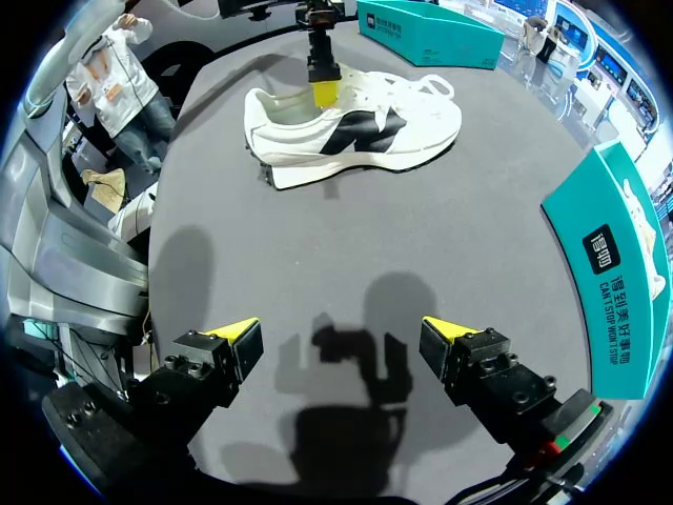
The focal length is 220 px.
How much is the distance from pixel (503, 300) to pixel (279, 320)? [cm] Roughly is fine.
25cm

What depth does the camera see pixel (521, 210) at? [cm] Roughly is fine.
24cm

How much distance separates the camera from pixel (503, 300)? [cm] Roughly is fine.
20cm

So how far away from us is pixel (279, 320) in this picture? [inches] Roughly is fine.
9in

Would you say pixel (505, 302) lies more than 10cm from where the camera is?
Yes

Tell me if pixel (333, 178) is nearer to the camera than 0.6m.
Yes

